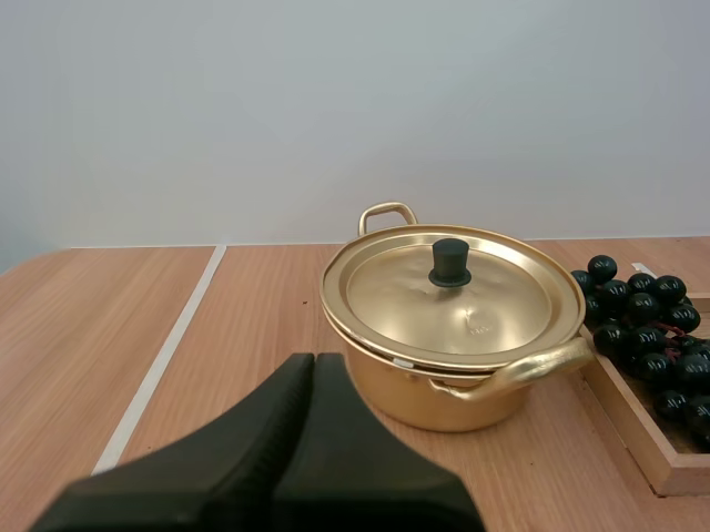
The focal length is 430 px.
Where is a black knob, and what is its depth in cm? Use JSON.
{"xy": [448, 262], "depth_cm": 27.3}
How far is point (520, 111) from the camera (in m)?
0.43
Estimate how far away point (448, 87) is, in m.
0.41
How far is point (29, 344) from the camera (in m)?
0.35
